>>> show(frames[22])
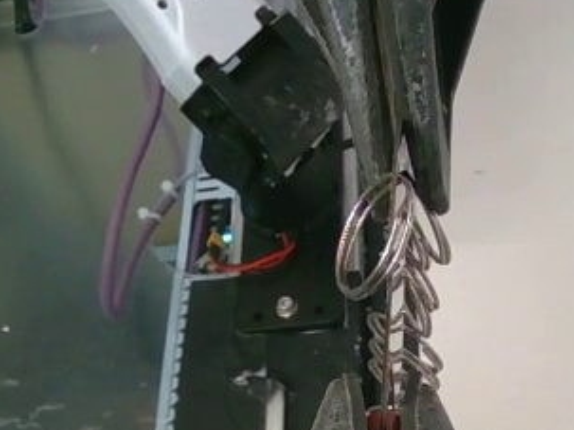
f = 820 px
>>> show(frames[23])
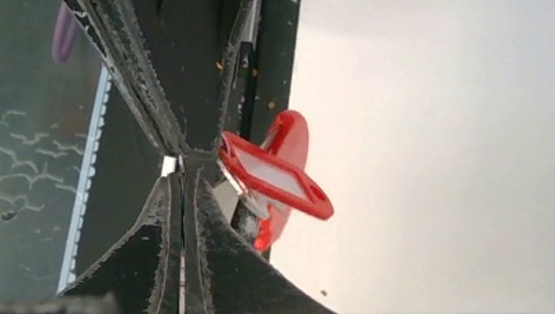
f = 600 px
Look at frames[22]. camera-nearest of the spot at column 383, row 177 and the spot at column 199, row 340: The spot at column 383, row 177
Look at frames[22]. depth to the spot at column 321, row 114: 48 centimetres
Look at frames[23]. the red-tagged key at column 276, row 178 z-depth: 17 centimetres
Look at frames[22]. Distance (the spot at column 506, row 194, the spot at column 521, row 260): 6 centimetres
